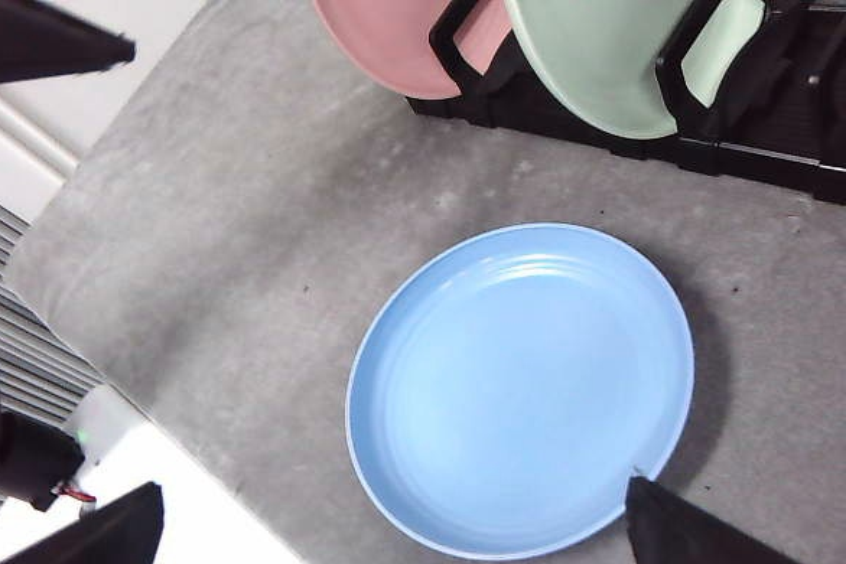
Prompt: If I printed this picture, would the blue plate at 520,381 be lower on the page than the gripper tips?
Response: No.

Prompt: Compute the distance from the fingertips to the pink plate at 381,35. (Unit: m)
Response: 0.427 meters.

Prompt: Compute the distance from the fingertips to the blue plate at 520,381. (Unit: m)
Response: 0.259 meters.

